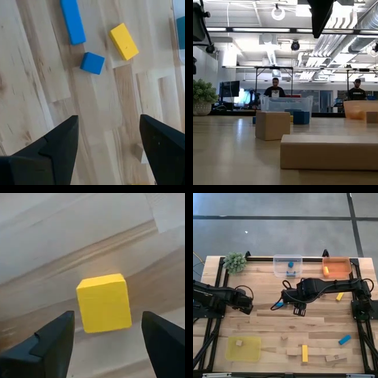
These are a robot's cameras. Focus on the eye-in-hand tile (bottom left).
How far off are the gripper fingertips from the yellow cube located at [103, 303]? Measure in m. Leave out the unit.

0.01

